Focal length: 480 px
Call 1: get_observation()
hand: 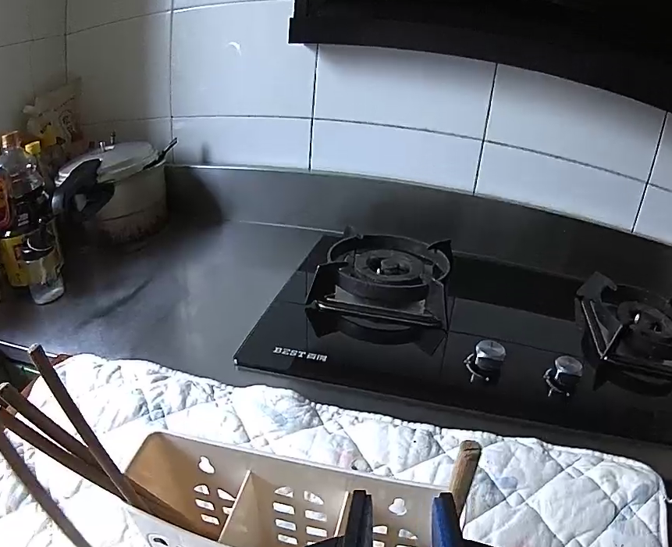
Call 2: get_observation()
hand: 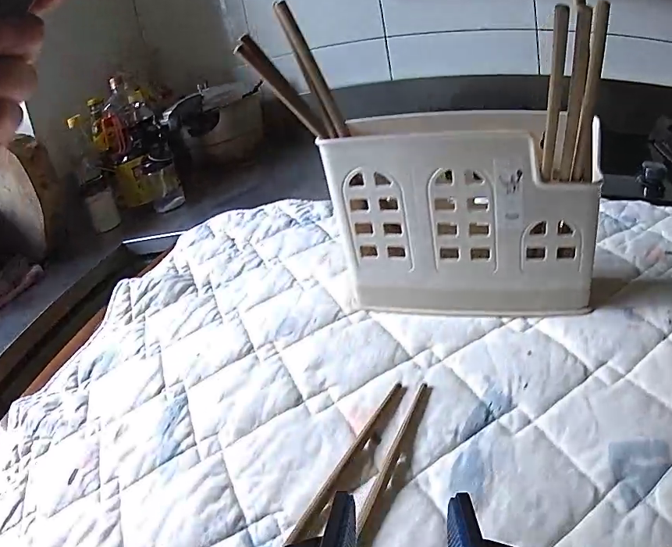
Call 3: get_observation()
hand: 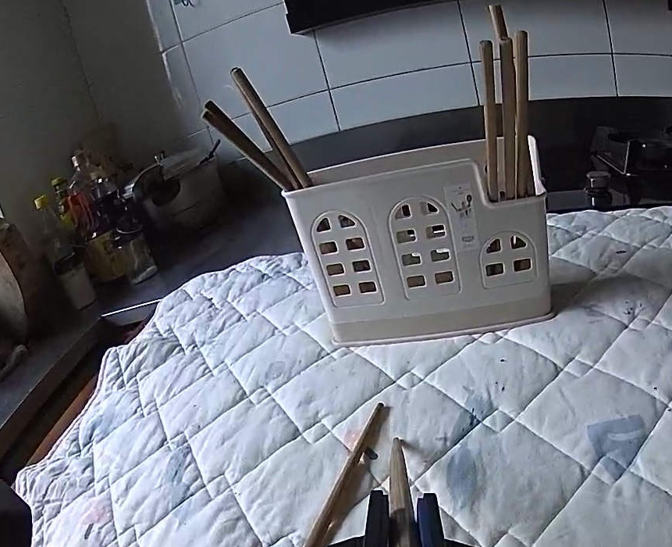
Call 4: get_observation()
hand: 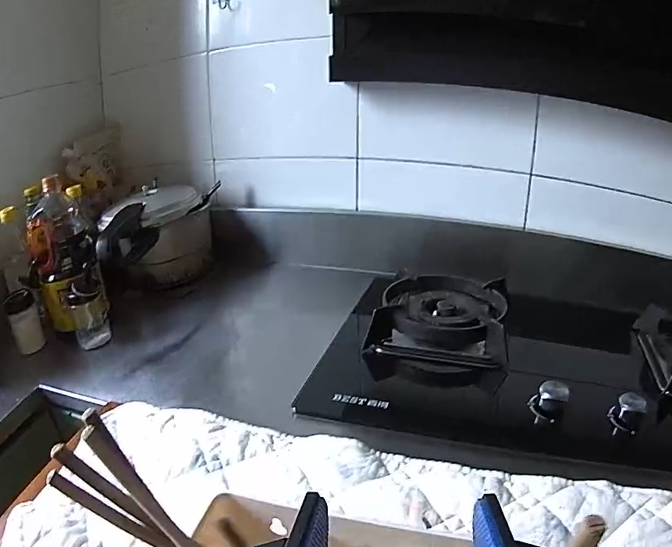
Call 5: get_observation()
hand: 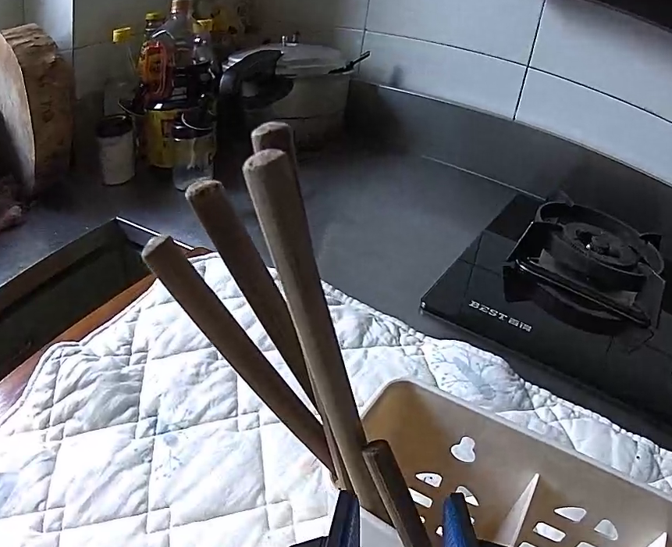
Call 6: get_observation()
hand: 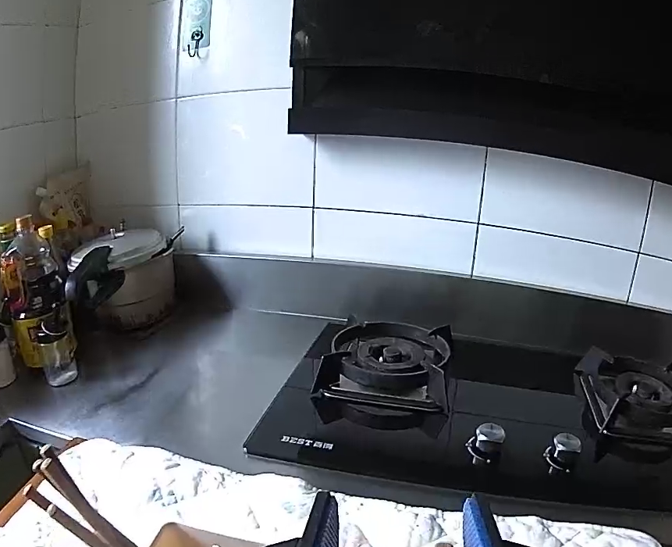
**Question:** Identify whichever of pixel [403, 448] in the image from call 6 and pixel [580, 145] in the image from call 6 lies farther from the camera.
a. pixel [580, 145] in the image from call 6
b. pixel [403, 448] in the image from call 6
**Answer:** a

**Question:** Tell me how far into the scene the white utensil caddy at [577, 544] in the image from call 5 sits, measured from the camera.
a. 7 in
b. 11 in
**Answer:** a

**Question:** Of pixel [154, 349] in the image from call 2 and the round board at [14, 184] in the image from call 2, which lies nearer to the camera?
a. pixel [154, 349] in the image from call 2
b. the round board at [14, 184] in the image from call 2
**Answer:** a

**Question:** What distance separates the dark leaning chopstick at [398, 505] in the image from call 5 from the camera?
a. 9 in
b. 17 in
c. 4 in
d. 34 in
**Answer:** c

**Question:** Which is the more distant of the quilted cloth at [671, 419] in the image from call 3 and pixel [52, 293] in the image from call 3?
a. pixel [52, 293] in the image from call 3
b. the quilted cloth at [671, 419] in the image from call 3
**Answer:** a

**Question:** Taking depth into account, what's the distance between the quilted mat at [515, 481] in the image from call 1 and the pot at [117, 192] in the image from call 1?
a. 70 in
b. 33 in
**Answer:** b

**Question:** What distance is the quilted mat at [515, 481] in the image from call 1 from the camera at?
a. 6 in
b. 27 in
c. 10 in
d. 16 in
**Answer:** d

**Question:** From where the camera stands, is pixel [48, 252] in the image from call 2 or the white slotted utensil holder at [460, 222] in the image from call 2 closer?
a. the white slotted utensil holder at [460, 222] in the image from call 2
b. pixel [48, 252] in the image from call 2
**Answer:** a

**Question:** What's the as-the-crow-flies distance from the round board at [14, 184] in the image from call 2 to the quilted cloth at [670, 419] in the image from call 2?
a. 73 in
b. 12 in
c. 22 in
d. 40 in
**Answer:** d

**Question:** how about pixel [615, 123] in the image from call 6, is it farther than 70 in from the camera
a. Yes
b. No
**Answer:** b

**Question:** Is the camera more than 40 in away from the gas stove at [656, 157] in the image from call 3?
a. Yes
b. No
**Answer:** b

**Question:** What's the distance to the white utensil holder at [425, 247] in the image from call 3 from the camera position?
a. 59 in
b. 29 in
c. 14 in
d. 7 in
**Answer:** c

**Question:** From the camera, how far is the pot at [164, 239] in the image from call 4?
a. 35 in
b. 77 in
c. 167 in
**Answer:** a

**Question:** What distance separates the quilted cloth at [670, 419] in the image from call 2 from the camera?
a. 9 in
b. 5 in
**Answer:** a

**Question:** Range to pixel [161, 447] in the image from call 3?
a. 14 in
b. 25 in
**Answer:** a

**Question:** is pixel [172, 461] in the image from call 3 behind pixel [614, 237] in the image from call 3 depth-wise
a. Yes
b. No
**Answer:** b

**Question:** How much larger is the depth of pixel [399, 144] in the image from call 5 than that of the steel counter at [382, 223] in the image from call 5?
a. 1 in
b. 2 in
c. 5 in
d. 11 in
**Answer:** d

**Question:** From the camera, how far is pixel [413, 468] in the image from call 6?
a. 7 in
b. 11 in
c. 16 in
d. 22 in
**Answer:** d

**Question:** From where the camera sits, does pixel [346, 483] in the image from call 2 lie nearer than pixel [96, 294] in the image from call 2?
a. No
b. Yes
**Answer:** b

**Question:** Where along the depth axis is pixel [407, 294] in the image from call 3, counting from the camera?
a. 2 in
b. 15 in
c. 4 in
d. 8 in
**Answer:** b

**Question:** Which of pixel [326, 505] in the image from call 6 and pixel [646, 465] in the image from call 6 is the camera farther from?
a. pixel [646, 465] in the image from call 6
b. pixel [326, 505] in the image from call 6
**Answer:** a

